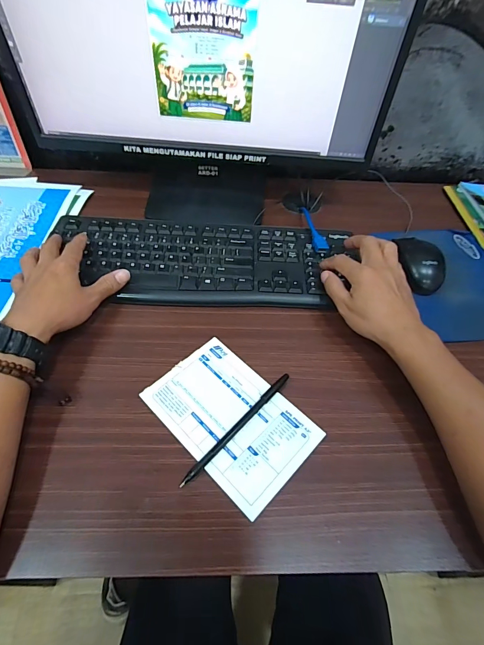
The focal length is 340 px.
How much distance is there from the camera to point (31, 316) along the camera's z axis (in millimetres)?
326

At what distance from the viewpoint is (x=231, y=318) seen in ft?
1.375

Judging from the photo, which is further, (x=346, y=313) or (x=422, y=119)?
(x=422, y=119)

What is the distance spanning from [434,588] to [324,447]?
3.009ft

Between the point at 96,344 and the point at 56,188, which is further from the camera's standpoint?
the point at 56,188

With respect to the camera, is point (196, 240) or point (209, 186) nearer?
point (196, 240)

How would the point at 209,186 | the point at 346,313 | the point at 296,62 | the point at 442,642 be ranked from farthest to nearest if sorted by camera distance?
the point at 442,642 → the point at 209,186 → the point at 296,62 → the point at 346,313

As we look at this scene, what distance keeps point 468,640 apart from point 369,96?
1202mm

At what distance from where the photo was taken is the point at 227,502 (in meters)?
0.296

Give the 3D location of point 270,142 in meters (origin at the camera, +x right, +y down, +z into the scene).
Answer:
(0.041, -0.264, 0.492)

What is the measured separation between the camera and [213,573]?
0.876 ft

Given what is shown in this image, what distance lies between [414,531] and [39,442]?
0.348m

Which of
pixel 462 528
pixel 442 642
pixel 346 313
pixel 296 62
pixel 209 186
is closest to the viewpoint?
pixel 462 528

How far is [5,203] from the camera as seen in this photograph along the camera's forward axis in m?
0.534

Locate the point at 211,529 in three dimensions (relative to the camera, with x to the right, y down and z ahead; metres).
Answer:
(-0.026, 0.176, 0.285)

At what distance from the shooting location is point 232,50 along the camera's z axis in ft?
1.356

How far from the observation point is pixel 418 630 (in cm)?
86.3

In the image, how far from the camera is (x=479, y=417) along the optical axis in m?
0.284

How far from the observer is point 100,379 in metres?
0.364

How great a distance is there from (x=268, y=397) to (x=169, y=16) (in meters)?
0.450

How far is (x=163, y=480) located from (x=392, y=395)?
0.251 meters

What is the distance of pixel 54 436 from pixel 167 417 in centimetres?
10.7

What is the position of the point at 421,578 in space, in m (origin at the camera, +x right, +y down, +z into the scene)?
(0.485, 0.692, 0.908)
